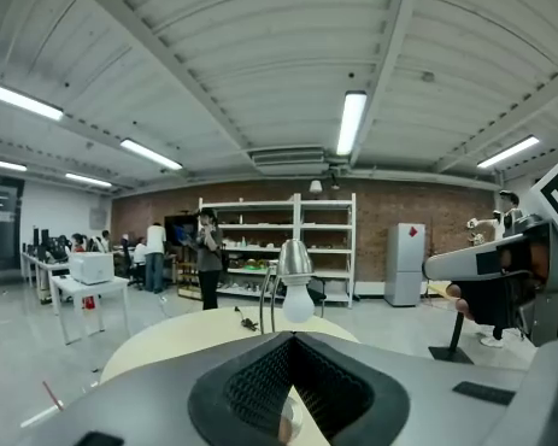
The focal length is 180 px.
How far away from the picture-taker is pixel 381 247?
3.323m

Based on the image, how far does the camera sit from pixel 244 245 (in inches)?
131.38

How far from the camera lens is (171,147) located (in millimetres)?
3105

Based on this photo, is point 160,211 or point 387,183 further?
point 160,211

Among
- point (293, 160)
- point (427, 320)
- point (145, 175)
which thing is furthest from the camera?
point (145, 175)

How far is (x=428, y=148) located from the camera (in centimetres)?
262.7

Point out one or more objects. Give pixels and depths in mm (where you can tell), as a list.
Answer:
- white bulb [298,303]: 250 mm
- person [209,257]

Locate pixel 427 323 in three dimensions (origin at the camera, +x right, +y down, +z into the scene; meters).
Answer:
(2.130, 1.403, 1.901)

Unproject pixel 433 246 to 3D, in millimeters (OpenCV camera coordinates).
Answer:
(3197, 415, 3043)

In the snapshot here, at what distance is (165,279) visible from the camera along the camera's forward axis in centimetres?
412.1

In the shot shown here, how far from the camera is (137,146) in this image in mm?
2197

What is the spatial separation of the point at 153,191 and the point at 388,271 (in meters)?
6.085

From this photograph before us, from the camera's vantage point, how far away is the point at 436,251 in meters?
3.034

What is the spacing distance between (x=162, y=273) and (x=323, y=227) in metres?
3.371

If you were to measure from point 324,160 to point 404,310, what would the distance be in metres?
3.012

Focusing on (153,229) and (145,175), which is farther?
(145,175)

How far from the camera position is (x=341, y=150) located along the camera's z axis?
247.7 cm

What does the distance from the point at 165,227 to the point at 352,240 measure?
4.115 m
